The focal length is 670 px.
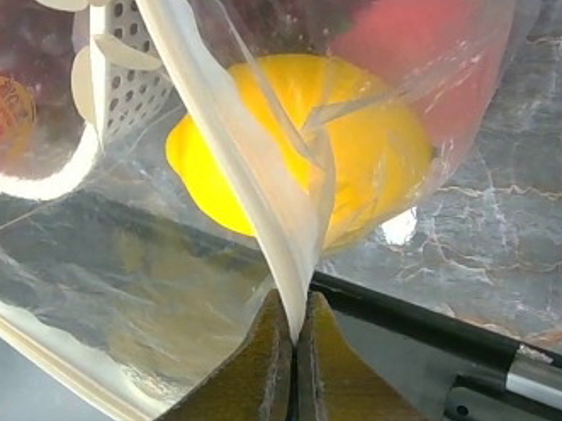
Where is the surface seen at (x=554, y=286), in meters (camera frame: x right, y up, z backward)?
(0.130, -0.036, -0.310)

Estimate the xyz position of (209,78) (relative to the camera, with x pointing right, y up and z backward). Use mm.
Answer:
(-12, 22, -112)

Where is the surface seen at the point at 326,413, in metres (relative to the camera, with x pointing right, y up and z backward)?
(0.006, -0.025, -0.081)

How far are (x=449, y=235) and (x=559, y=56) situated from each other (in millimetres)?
101

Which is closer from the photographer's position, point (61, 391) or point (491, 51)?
point (491, 51)

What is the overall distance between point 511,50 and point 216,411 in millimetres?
251

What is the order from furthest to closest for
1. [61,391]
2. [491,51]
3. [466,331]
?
1. [61,391]
2. [466,331]
3. [491,51]

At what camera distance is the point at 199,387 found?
8.9 cm

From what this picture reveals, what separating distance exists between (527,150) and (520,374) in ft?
0.39

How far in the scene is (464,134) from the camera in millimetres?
301

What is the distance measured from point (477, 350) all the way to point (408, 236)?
0.07 meters

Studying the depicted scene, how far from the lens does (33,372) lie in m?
0.59

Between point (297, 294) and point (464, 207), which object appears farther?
point (464, 207)

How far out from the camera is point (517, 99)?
29.2cm

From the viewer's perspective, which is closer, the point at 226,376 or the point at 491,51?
the point at 226,376

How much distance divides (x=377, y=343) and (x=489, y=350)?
0.209 ft

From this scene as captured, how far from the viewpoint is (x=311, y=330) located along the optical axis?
0.376 ft

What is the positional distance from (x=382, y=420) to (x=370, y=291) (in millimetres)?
300

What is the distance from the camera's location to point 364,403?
83mm

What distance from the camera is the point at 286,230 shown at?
12.3cm

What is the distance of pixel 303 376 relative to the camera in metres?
0.09

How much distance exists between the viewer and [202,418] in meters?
0.08

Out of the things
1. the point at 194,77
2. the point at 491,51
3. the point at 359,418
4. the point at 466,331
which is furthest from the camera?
the point at 466,331
